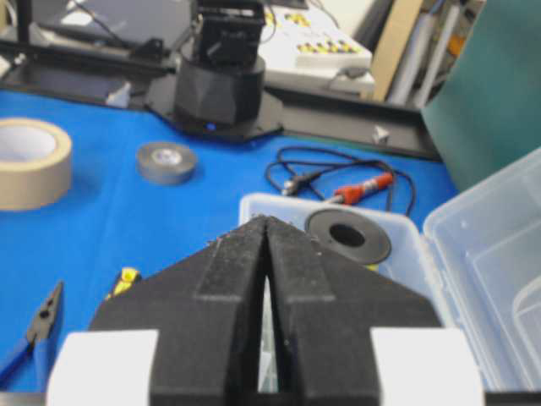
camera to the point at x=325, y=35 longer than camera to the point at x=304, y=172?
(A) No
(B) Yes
B
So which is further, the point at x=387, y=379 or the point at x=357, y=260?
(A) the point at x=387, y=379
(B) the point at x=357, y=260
B
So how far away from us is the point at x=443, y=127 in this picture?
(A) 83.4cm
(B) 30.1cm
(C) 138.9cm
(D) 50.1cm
A
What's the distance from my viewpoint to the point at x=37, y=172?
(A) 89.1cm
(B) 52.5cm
B
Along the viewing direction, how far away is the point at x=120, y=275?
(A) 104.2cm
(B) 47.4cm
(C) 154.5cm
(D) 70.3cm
B
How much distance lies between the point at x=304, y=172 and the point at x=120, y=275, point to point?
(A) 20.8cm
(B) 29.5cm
B
